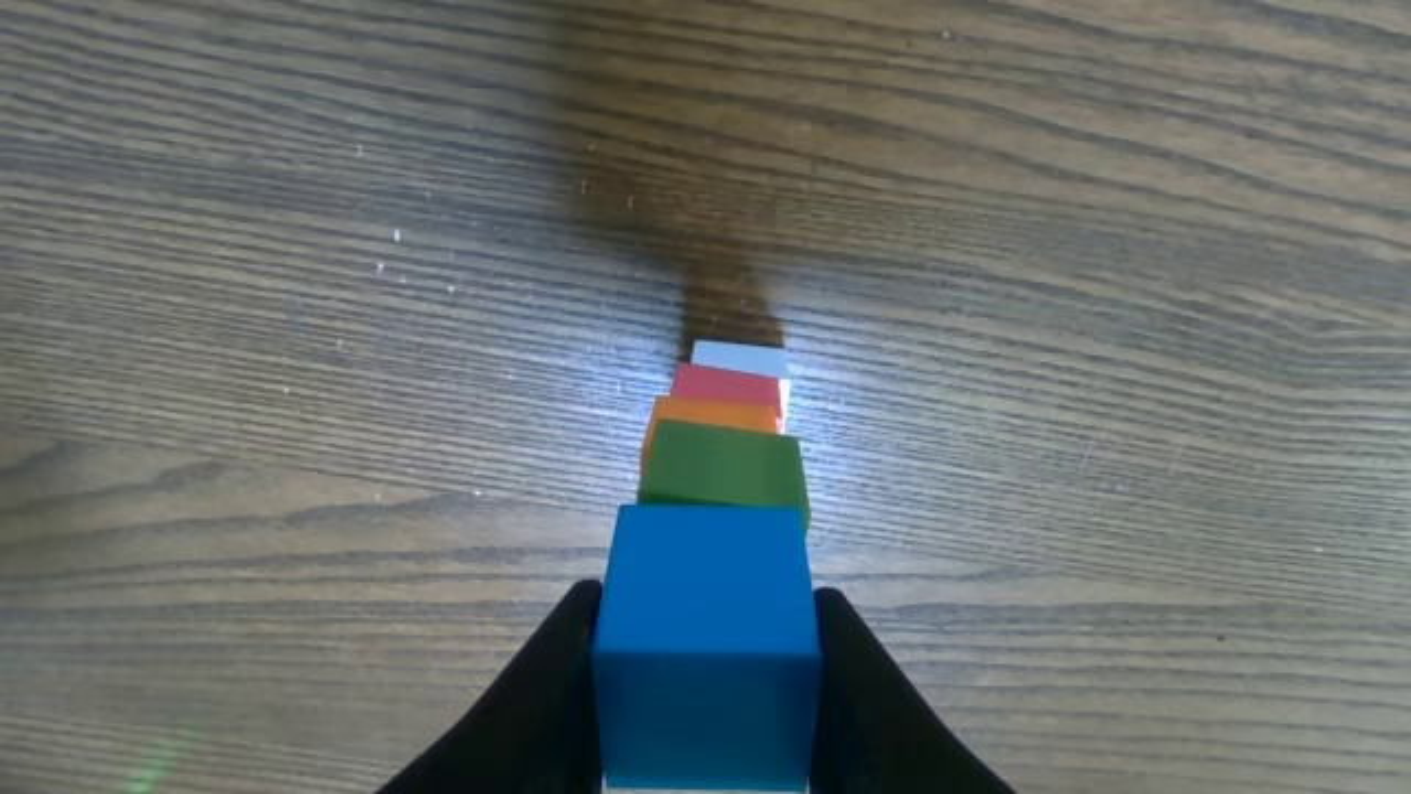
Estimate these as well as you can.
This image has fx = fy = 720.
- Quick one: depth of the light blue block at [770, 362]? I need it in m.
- Approximately 0.200 metres
